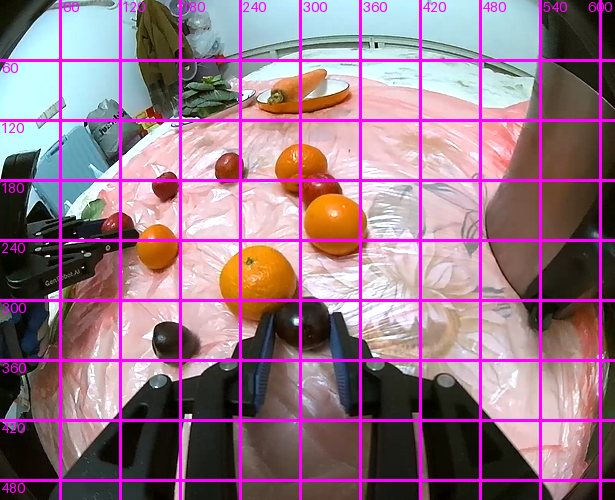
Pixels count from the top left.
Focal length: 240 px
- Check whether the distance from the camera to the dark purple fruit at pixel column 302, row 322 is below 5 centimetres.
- No
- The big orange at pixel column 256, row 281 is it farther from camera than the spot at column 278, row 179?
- No
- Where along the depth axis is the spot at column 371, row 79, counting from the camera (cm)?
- Roughly 37.2 centimetres
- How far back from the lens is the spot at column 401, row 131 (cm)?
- Roughly 23.2 centimetres
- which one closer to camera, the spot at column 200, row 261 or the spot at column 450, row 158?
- The spot at column 200, row 261
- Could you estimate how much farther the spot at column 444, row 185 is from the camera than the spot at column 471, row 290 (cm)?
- Roughly 5.6 centimetres
